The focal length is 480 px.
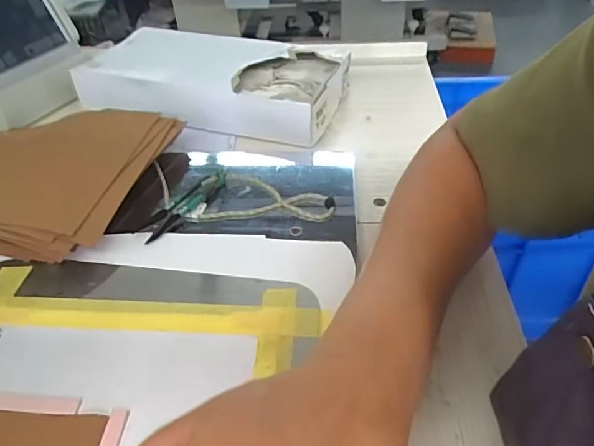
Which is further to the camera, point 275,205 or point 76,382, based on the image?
point 275,205

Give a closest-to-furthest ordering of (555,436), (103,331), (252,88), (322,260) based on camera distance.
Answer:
(555,436) → (103,331) → (322,260) → (252,88)

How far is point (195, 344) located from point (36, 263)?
0.159 m

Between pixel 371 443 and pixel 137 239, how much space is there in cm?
26.8

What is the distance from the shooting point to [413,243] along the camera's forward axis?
0.295 meters

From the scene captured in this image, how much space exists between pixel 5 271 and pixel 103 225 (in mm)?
82

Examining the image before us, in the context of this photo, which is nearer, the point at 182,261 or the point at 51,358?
the point at 51,358

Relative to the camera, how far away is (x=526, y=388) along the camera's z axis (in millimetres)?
211

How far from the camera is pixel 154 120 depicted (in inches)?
20.41

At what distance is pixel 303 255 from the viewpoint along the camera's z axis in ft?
1.250

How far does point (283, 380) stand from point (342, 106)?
428 millimetres

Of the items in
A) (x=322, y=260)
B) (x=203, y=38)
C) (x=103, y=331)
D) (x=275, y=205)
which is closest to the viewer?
(x=103, y=331)

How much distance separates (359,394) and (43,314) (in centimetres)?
24.6

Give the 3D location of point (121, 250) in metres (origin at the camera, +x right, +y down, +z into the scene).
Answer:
(-0.143, 0.022, 0.392)

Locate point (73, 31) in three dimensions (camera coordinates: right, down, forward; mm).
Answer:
(-296, -254, 641)

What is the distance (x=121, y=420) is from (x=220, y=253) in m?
0.144

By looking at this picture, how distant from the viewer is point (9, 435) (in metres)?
0.278

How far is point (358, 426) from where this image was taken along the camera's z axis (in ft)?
0.683

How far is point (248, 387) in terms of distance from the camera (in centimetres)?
22.5

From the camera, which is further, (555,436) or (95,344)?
(95,344)

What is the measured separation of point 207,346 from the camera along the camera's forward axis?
319 millimetres

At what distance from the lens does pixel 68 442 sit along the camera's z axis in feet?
0.904

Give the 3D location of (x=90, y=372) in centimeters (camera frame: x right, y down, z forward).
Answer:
(-13.1, 9.5, 30.8)
